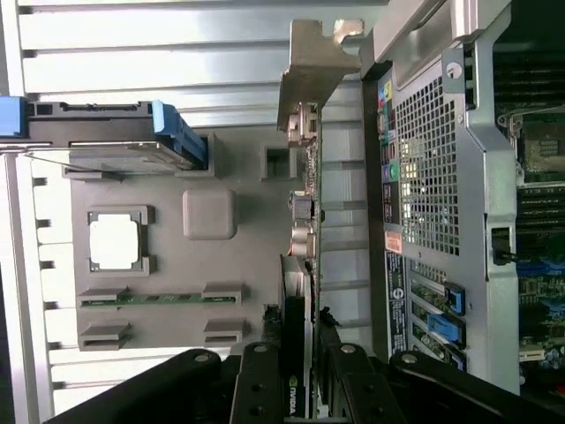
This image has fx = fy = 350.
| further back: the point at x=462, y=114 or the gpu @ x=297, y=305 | The point at x=462, y=114 |
